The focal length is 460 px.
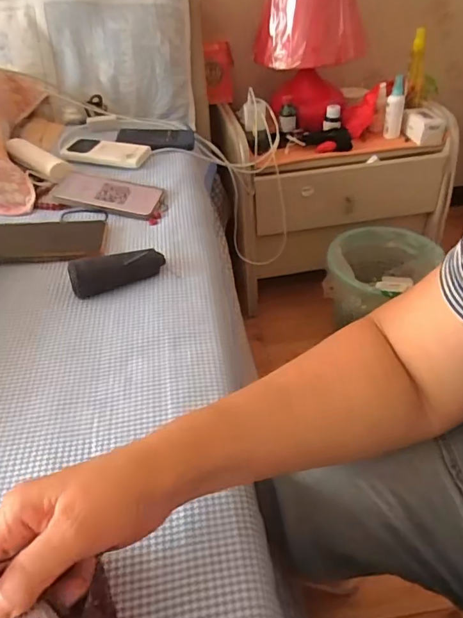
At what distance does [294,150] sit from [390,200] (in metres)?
0.263

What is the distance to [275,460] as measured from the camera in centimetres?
33.1

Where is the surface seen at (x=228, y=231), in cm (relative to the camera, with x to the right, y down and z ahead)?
(-0.5, -18.7, 108.5)

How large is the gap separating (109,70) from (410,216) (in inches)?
29.96

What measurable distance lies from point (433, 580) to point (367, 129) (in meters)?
0.899

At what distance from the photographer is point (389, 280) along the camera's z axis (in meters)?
1.075

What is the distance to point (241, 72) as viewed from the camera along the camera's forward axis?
1.192m

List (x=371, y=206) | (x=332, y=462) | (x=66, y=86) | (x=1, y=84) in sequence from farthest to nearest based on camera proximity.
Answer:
(x=371, y=206)
(x=66, y=86)
(x=1, y=84)
(x=332, y=462)

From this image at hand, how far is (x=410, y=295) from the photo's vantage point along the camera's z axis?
0.378m

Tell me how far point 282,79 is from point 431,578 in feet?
3.806

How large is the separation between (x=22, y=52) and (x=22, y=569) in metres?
0.933

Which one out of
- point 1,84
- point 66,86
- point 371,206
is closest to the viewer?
point 1,84

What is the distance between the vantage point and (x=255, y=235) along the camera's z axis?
105.3cm

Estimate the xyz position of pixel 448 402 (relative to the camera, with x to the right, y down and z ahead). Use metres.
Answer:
(0.164, 0.069, 0.357)

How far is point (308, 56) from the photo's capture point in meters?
0.954

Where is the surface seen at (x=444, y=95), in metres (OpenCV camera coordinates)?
(0.641, -0.647, 1.346)

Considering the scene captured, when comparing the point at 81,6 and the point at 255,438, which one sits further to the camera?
the point at 81,6

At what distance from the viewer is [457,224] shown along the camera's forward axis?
150.3 cm

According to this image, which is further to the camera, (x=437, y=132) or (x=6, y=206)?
(x=437, y=132)

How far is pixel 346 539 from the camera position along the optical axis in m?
0.433

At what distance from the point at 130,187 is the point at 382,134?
653 mm

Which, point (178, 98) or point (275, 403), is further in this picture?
point (178, 98)

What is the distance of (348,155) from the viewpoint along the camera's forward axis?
3.268 ft
